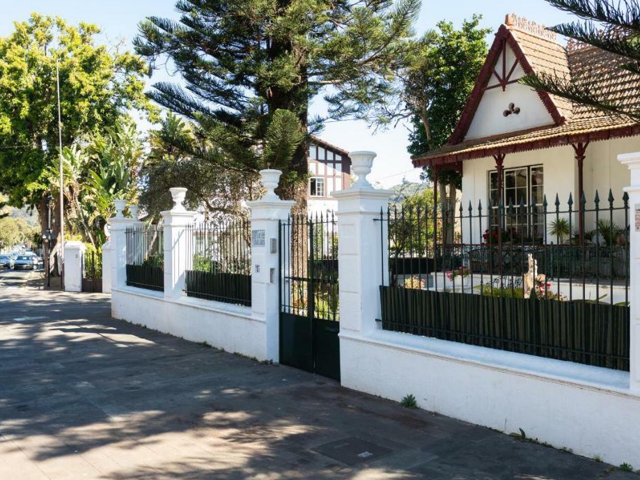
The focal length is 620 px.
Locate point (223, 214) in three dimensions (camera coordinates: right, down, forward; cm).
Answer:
(-311, -83, 1999)

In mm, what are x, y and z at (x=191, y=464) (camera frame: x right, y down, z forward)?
(-1047, 1818, 5026)

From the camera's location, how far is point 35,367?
8727 mm

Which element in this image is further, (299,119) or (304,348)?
(299,119)

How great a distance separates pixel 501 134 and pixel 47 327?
1219 cm

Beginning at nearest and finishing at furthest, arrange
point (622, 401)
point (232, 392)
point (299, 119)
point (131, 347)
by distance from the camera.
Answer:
point (622, 401) < point (232, 392) < point (131, 347) < point (299, 119)

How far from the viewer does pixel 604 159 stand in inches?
581

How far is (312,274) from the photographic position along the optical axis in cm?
807

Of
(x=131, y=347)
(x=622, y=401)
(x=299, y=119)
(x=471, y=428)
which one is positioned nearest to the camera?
(x=622, y=401)

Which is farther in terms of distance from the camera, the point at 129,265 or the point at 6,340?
the point at 129,265

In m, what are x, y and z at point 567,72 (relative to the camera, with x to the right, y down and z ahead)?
(6.85, -4.66, 17.53)

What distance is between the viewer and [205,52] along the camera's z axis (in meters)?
13.5

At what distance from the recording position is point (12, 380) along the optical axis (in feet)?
26.0

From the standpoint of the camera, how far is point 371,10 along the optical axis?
12732mm

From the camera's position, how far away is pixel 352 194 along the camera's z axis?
7.11 m

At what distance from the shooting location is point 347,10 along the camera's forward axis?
13550mm

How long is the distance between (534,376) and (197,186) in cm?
1593

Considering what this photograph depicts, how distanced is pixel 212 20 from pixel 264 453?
10202 mm

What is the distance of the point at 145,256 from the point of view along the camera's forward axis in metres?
12.9

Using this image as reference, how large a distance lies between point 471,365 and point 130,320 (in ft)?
30.4

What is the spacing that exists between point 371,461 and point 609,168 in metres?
12.0

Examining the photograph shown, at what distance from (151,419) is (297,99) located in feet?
27.1

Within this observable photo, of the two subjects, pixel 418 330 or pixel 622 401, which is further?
pixel 418 330
